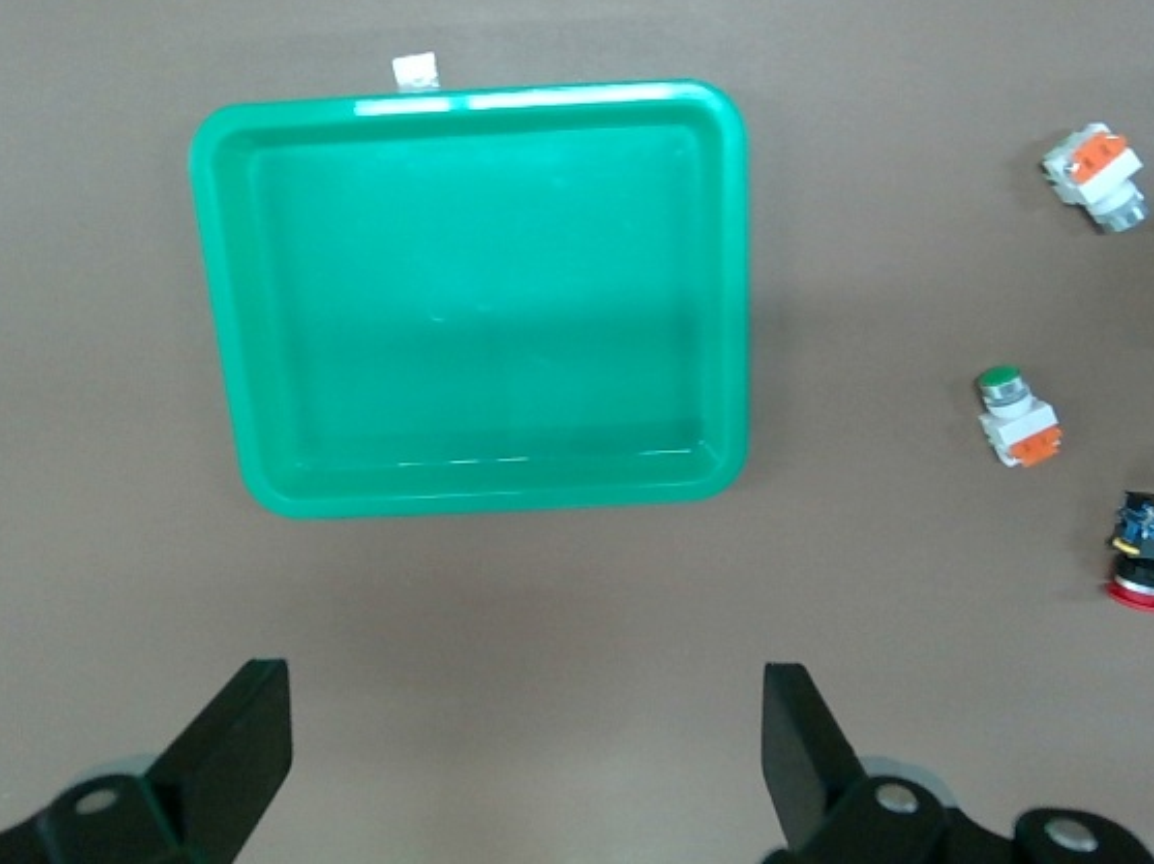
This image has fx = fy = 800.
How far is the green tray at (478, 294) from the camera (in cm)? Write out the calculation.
Physical span ~ 32.7 cm
Edge pixels: (216, 314), (745, 287)
Span in pixels = sqrt((745 - 216)**2 + (314 - 287)**2) = 530 px
Distance from the camera = focal length * physical span / span in pixels = 800 * 32.7 / 530 = 49.4 cm
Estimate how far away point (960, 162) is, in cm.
50.4
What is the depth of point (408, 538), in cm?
56.6
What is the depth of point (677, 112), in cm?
47.9
